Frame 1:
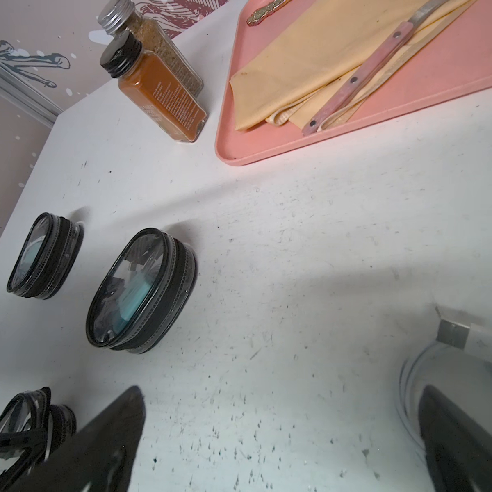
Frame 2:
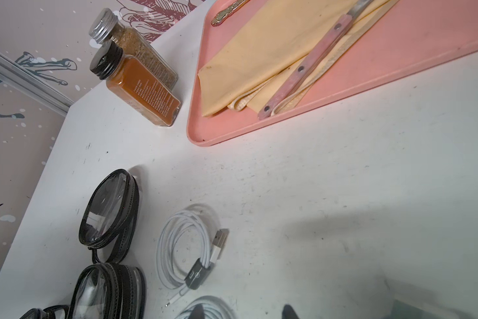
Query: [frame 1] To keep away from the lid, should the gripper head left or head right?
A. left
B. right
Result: B. right
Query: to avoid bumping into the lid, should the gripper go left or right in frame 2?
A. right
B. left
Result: A. right
